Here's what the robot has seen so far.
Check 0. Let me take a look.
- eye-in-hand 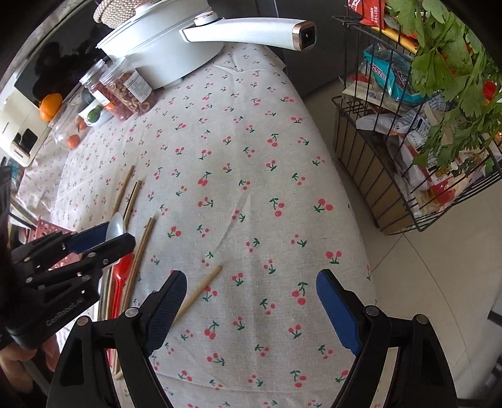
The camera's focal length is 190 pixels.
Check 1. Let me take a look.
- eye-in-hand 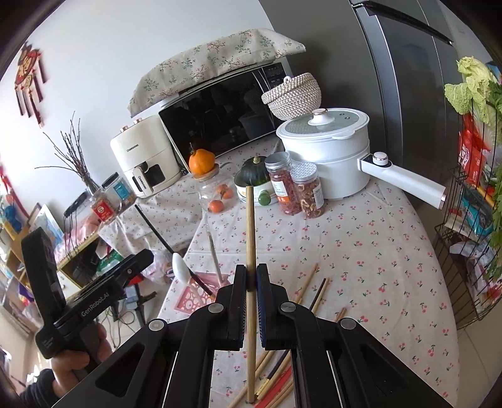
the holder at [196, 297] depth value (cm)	30
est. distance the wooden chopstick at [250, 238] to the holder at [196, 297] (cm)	23
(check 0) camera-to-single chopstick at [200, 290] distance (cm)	17
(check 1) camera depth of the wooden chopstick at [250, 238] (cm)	13
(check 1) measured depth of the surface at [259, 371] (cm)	23
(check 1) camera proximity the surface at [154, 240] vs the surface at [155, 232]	surface at [155, 232]
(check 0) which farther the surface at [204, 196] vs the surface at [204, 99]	surface at [204, 99]
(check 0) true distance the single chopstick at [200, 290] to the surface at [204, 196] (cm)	9
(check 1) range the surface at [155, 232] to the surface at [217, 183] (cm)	32
